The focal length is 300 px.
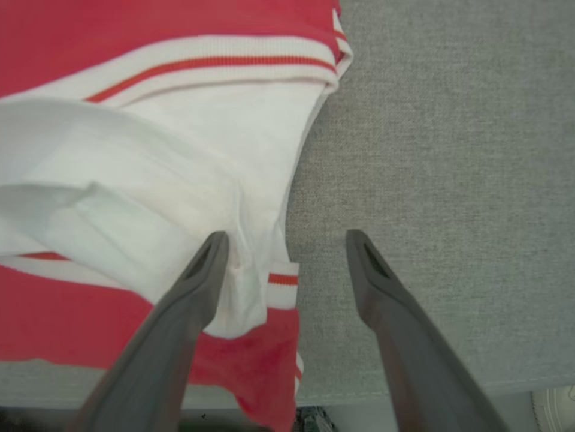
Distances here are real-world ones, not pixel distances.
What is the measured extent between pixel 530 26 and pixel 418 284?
0.425 ft

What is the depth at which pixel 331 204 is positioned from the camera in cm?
12.9

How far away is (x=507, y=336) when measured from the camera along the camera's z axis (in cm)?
14.2

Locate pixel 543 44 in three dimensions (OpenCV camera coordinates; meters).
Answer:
(0.118, -0.079, 0.135)

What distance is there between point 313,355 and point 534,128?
144mm

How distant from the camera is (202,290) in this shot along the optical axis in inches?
3.18

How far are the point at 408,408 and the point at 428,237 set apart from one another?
0.085 meters

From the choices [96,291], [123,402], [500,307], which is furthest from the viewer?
[500,307]

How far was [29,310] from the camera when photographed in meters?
0.118

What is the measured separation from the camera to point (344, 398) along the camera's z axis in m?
0.147

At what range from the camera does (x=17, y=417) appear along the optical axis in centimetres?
14.2

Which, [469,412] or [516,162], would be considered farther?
[516,162]

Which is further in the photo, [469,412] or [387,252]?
[387,252]

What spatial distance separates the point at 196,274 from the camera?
8.5 cm

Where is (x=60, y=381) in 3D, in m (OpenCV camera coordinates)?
(-0.109, 0.080, 0.135)

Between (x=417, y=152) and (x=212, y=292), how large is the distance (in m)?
0.103

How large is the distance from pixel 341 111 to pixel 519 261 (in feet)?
0.350

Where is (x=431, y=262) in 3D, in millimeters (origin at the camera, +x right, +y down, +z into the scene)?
(65, 21, 135)

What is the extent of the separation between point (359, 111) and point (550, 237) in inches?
4.19

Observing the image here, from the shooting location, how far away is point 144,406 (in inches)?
2.18

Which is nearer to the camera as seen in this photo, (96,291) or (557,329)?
(96,291)

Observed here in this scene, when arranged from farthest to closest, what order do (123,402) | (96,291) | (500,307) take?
(500,307)
(96,291)
(123,402)

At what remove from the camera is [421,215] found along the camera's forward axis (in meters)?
0.133
